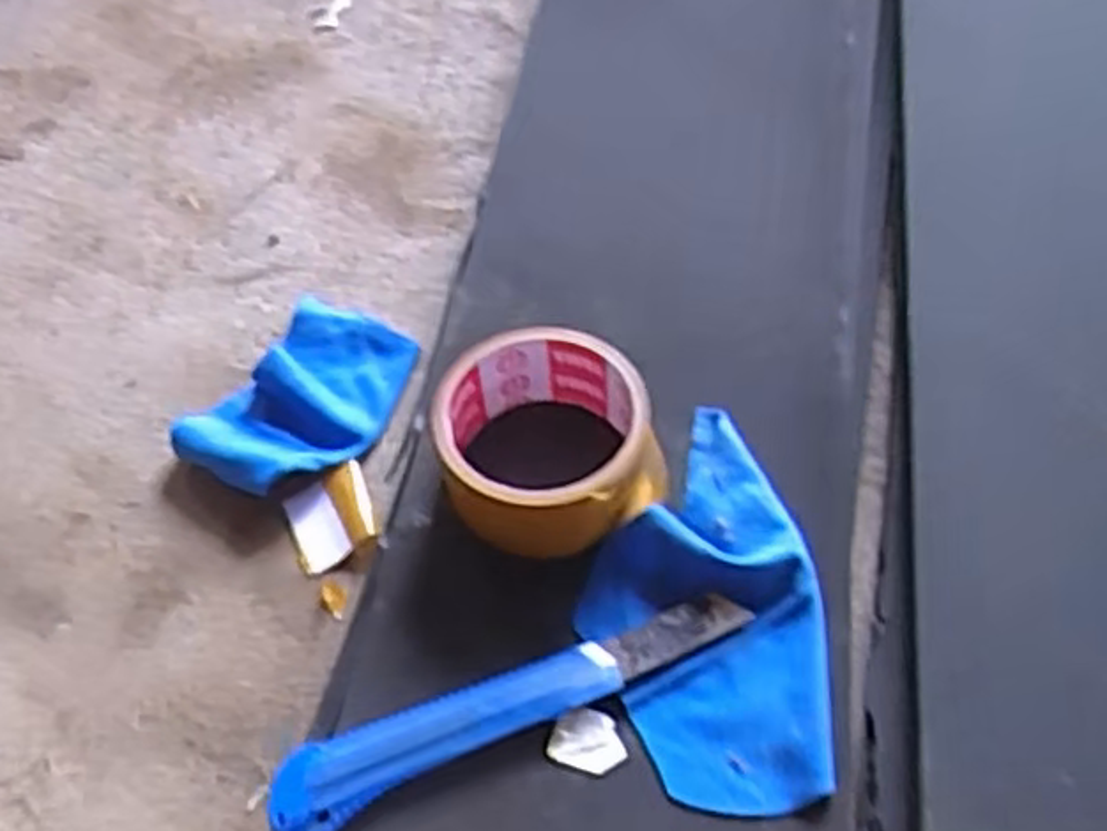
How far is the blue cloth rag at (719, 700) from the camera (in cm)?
44.9
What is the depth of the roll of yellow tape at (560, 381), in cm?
47.3
